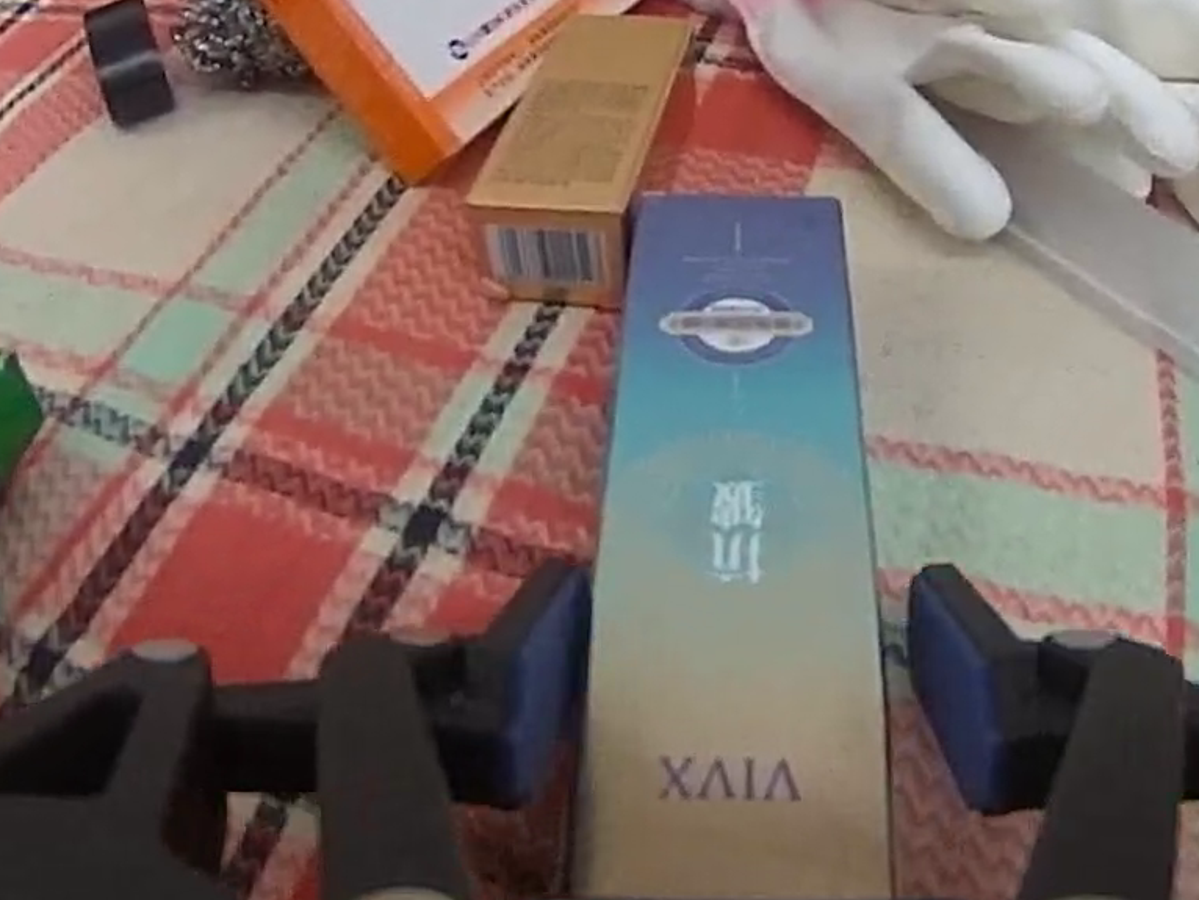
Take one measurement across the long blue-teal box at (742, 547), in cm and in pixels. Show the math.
True size ≈ 3.3 cm
Edges: (598, 547), (872, 547)
Size in pixels = 872 - 598 = 274 px
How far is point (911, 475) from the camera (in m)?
0.195
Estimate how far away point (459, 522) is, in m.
0.185
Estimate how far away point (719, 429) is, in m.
0.153
